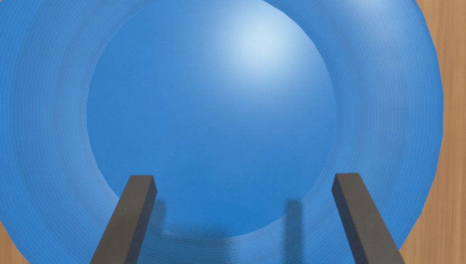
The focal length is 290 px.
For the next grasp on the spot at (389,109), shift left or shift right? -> right
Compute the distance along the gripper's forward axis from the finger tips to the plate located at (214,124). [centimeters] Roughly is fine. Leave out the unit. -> 7
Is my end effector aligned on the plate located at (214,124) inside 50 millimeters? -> yes
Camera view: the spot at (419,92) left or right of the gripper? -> right
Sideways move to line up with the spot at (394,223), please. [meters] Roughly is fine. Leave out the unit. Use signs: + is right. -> +0.09
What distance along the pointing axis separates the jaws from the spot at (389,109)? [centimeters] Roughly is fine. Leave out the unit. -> 7
